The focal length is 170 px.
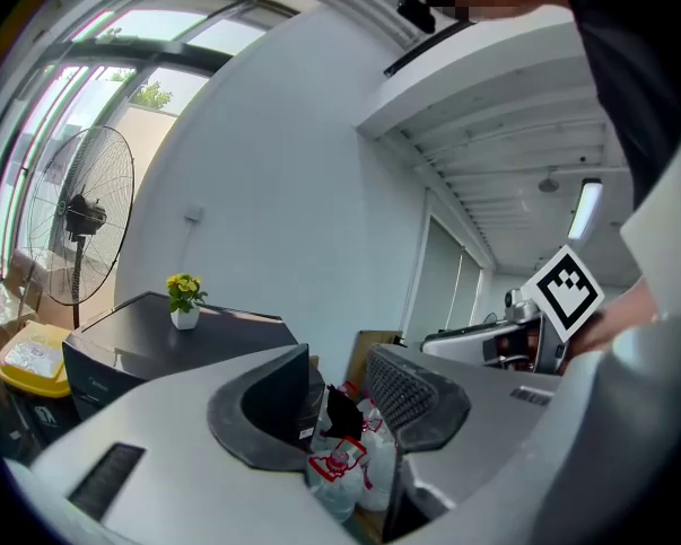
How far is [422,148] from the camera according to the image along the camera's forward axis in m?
1.482

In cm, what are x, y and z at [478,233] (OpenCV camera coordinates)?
(264.2, -73.3, 270.6)

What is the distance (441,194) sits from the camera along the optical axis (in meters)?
1.826

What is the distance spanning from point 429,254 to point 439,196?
78.3cm

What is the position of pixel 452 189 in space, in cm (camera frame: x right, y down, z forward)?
(153.5, -112.9, 194.1)

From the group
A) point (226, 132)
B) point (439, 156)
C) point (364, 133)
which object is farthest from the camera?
point (439, 156)

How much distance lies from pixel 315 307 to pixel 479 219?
119.42 inches

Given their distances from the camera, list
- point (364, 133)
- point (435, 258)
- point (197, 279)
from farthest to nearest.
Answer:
point (435, 258)
point (364, 133)
point (197, 279)

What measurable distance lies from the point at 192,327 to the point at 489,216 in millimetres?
3508

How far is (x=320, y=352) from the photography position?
124.7 cm

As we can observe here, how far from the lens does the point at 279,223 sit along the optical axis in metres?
0.989

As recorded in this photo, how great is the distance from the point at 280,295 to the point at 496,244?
4319 mm

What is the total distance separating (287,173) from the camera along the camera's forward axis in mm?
967

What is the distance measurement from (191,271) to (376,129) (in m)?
1.702

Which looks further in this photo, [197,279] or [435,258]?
[435,258]

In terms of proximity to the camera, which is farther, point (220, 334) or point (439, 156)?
point (439, 156)

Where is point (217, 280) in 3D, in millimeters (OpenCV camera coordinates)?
(-690, 50, 833)

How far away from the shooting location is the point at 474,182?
164.3 centimetres

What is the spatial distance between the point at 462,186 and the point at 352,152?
1634 millimetres

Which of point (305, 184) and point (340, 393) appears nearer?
point (340, 393)

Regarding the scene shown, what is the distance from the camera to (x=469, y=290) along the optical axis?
11.246 ft

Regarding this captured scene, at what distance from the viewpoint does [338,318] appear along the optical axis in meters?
1.303

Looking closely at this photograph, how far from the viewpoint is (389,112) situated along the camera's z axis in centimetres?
95.9
